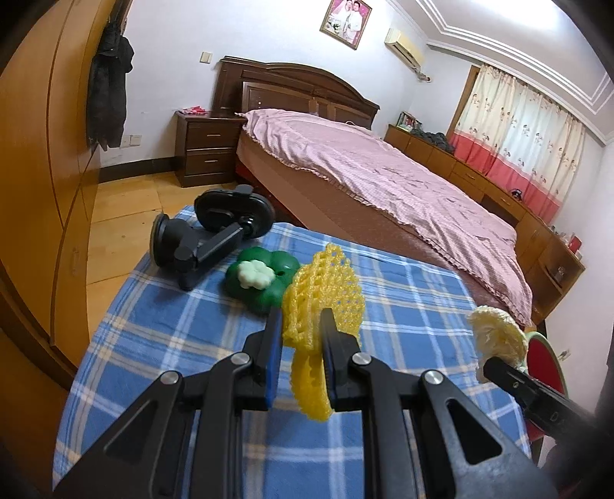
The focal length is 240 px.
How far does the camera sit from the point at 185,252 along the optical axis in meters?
0.208

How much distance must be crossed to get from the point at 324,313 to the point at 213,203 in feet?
0.798

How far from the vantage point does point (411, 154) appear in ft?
9.497

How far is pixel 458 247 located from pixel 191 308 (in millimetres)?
872

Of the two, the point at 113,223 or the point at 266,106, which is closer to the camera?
the point at 113,223

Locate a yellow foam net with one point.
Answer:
(322, 296)

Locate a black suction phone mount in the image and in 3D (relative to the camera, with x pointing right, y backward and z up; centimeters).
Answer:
[218, 237], at (-9.6, -25.2, 1.8)

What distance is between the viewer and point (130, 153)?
4.261ft

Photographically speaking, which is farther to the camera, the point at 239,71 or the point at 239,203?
the point at 239,71

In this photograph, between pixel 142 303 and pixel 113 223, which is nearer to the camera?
pixel 142 303

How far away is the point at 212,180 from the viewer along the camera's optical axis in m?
1.586

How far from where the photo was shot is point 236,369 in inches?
2.71

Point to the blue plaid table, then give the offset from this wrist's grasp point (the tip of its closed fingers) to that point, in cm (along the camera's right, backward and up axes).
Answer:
(161, 330), offset (-13.8, -5.8, -3.9)

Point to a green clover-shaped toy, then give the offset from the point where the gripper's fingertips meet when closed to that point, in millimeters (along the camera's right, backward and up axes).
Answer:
(261, 280), offset (-42, -99, 8)

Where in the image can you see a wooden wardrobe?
(35, 192)

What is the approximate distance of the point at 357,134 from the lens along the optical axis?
79.72 inches

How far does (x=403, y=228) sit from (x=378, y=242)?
0.118m

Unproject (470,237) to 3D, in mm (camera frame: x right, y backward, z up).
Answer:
(701, -819, 69)

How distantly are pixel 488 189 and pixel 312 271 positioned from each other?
320.5cm

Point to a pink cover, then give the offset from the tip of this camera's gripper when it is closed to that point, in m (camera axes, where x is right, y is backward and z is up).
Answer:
(384, 180), offset (0.381, -0.917, 0.383)

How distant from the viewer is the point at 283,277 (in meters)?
0.259

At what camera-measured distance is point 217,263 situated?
11.04 inches

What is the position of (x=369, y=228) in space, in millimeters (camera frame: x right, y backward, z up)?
(264, -929, 102)
